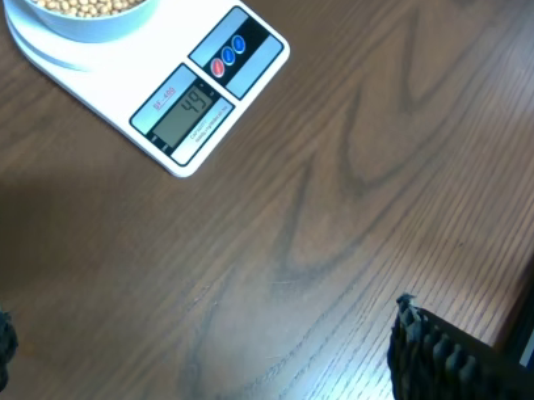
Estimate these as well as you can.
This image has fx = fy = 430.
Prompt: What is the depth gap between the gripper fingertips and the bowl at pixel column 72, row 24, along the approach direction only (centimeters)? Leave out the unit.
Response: 22.4

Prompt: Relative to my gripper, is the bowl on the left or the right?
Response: left

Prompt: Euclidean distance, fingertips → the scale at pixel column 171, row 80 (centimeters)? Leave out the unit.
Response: 26.6

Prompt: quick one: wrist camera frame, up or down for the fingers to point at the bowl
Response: up

